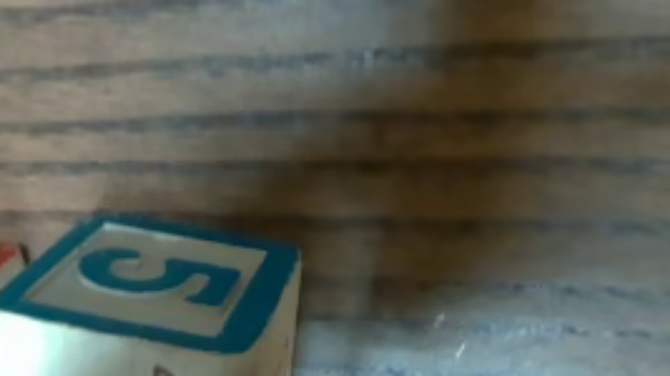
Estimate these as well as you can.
Operator: What's the camera depth reading for the spot at (26,48)?
a. 37.7 cm
b. 16.2 cm
c. 10.6 cm
d. 24.7 cm
Robot: c. 10.6 cm
Operator: Report the point-to-point distance between the spot at (224,3) and the spot at (475,99).
a. 3.2 cm
b. 1.8 cm
c. 5.8 cm
Robot: a. 3.2 cm
Operator: how far away is the spot at (580,91) from the camera in this shot
a. 9.6 cm
b. 6.9 cm
Robot: a. 9.6 cm
Operator: depth from camera for the spot at (475,99)
a. 2.3 cm
b. 9.8 cm
c. 4.8 cm
d. 20.3 cm
Robot: b. 9.8 cm
Operator: what's the real distance the spot at (580,91) to the spot at (247,292)
a. 3.0 cm
b. 4.6 cm
Robot: b. 4.6 cm
Operator: Say the depth of the spot at (247,292).
a. 3.5 cm
b. 4.9 cm
c. 6.9 cm
d. 9.6 cm
Robot: d. 9.6 cm
Operator: Compute the depth of the spot at (71,362) in camera coordinates.
a. 0.9 cm
b. 1.9 cm
c. 8.7 cm
d. 4.0 cm
Robot: c. 8.7 cm
